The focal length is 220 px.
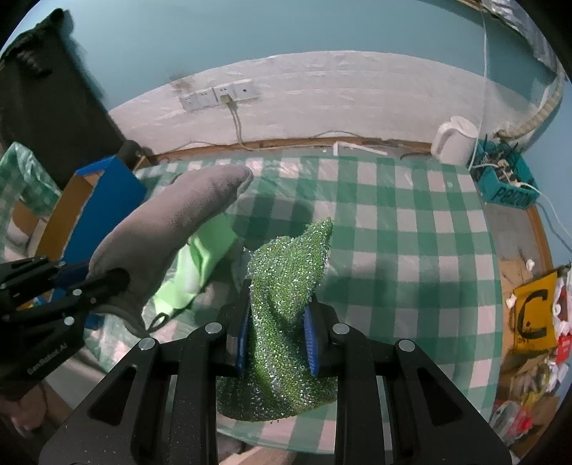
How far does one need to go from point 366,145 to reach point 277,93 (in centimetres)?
42.9

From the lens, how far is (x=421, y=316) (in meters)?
0.21

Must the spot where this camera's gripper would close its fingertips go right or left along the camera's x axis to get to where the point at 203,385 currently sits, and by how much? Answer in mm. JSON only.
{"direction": "left", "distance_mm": 22}

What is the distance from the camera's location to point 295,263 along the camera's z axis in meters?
0.12

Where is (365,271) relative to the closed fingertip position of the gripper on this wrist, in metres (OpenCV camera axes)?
(0.111, 0.014, 0.130)

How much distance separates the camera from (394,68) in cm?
52.1

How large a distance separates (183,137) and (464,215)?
3.757 ft

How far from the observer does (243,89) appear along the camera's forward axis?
0.72 metres

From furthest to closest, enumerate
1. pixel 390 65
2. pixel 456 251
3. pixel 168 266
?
pixel 390 65, pixel 456 251, pixel 168 266

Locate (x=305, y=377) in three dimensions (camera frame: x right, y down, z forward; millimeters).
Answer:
(12, 63, 79)

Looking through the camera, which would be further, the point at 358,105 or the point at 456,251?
the point at 358,105

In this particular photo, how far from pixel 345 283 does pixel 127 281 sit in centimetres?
23.5

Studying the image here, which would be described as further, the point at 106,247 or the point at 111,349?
the point at 111,349

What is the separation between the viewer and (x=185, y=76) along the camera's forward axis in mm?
671

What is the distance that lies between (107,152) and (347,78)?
1213 mm

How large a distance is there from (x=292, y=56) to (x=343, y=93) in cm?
23.0

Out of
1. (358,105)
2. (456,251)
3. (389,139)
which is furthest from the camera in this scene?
(389,139)

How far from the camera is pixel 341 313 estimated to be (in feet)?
0.79

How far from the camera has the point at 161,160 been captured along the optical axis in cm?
110.3

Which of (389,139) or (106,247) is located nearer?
(106,247)

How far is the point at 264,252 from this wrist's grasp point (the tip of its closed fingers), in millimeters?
25

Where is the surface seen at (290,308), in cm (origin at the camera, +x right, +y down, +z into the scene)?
(0.7, 3.7, 10.0)

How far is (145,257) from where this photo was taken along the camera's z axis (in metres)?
0.15

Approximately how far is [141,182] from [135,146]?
82.7 centimetres

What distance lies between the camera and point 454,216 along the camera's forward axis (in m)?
0.25

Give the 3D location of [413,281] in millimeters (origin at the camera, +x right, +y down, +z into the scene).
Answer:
(172, 64, 235)

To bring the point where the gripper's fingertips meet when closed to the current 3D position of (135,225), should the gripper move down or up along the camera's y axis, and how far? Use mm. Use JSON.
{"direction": "up", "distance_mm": 41}
